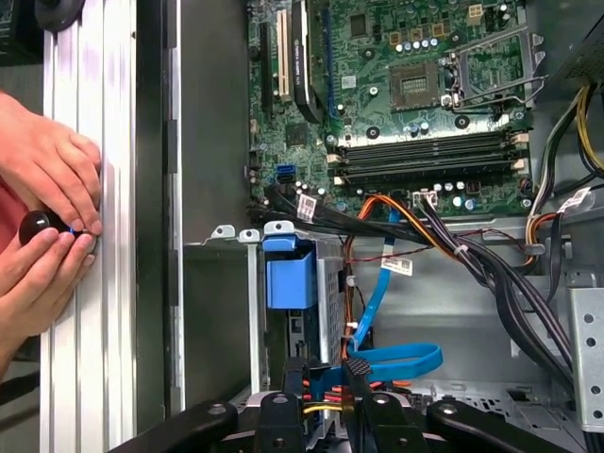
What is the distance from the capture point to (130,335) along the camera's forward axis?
421mm

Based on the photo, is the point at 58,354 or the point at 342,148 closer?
the point at 342,148

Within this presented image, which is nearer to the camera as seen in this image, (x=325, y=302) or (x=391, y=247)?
(x=325, y=302)

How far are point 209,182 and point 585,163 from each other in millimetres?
277

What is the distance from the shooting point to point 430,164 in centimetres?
31.7

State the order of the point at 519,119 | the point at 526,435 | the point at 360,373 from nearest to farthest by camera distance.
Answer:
the point at 526,435, the point at 360,373, the point at 519,119

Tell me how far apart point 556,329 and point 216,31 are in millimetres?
316

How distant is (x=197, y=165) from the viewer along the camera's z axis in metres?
0.258

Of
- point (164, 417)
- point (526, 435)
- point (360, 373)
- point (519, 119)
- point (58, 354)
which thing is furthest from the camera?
point (58, 354)

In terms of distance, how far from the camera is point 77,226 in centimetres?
41.3

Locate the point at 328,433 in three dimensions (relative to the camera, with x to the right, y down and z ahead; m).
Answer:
(0.017, 0.118, 0.218)

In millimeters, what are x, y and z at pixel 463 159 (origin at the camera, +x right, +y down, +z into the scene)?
(136, -60, 310)

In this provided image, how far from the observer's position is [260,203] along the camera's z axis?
36.1cm

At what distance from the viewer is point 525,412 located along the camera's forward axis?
0.874 feet

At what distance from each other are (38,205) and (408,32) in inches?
16.87

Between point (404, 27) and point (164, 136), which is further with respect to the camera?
point (404, 27)

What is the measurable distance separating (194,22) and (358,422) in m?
0.260

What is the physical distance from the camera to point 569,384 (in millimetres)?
189

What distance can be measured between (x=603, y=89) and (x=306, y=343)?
1.006 feet

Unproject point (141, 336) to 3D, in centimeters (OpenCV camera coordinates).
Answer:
(-9.0, 5.9, 20.9)

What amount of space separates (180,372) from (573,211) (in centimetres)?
25.1

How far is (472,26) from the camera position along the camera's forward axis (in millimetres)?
321

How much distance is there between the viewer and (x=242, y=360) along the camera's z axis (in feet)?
1.080
